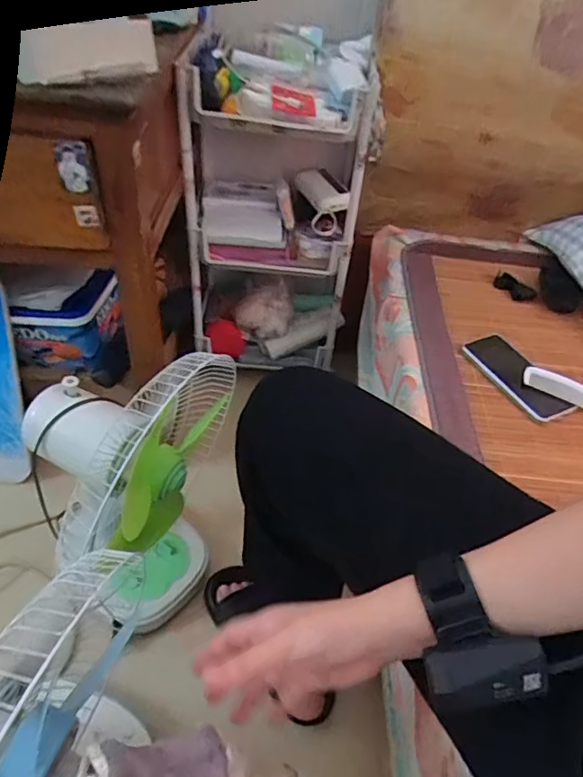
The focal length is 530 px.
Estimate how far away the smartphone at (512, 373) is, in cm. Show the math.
Edges: (474, 340), (559, 418)
True size across the line of sight ≈ 16.4 cm
Size in pixels = √((559 - 474)² + (418 - 340)²) = 115 px
Distance = focal length × true size / size in pixels = 530 × 16.4 / 115 = 75.6 cm
